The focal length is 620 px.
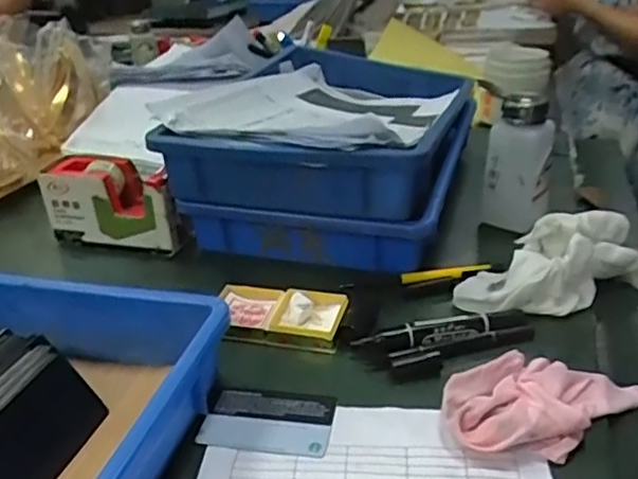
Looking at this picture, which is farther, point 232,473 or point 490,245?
point 490,245

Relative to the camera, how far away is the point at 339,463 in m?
0.38

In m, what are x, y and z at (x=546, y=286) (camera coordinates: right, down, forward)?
(0.176, 0.036, 0.481)

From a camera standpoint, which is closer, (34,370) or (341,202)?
(34,370)

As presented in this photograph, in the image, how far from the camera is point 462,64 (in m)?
0.97

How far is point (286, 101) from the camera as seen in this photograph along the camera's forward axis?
677 mm

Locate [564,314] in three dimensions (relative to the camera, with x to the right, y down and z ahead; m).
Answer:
(0.192, 0.058, 0.485)

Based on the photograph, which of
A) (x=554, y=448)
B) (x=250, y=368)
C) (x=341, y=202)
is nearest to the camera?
(x=554, y=448)

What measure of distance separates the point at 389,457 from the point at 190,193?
0.29m

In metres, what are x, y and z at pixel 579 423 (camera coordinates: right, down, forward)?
(0.156, 0.110, 0.372)

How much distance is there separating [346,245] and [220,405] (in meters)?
0.18

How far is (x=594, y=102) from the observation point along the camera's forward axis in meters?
1.19

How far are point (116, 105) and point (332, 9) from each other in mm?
602

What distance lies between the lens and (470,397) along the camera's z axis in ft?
1.29

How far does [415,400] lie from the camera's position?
41.9cm

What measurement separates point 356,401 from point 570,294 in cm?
19.8

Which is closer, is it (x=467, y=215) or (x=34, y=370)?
(x=34, y=370)

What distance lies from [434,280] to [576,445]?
0.19 metres

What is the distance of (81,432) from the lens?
15.40 inches

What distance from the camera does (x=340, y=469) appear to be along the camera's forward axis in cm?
37.2

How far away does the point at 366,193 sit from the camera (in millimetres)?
499

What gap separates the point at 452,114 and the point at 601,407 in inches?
12.79

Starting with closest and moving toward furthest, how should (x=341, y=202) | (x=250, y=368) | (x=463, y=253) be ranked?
1. (x=250, y=368)
2. (x=341, y=202)
3. (x=463, y=253)
